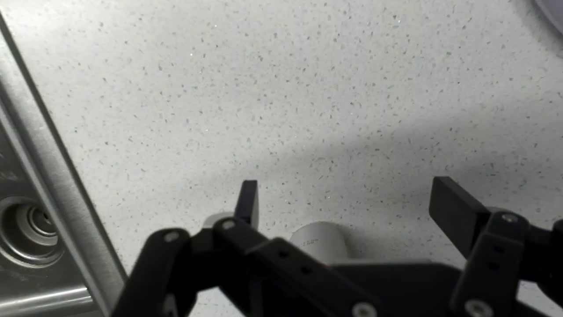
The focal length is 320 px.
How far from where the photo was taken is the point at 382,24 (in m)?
0.235

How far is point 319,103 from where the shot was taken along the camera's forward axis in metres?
0.255

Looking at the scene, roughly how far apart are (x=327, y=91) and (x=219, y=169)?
0.111m

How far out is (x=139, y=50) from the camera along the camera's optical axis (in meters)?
0.250

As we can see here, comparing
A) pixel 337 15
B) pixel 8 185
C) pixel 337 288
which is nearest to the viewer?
pixel 337 288

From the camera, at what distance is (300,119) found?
0.260m

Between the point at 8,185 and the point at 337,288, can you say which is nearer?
the point at 337,288

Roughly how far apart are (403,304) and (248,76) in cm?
20.6

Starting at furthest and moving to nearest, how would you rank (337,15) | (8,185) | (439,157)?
1. (8,185)
2. (439,157)
3. (337,15)

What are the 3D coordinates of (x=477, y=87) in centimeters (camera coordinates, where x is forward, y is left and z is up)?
(24.5, -14.7, 5.4)

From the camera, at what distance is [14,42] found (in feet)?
0.832

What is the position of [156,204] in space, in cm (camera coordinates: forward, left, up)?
(29.0, 11.5, -4.1)

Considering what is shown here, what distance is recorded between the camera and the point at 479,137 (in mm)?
256

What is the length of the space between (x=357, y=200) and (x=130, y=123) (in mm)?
202

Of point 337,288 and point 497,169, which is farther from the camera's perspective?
point 497,169

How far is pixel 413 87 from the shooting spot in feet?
0.812

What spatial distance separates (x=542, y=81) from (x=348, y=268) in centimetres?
24.3

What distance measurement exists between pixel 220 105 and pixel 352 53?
4.33 inches

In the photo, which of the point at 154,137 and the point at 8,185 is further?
the point at 8,185

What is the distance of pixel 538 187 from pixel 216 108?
0.893ft

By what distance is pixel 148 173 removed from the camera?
11.09 inches

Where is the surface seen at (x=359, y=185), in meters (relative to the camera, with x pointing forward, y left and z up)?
(0.274, -0.064, -0.022)

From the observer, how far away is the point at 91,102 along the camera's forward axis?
0.265 meters
